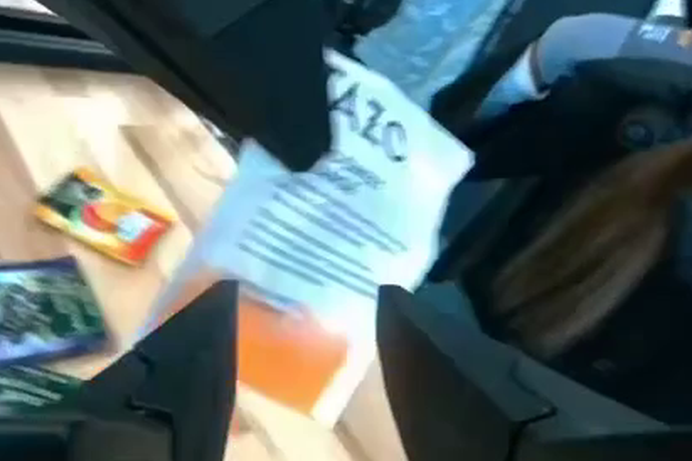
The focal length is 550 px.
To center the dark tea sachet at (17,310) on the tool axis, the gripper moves 13.8cm to the left and 8.3cm down.
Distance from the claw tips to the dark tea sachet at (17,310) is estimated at 21.6cm.
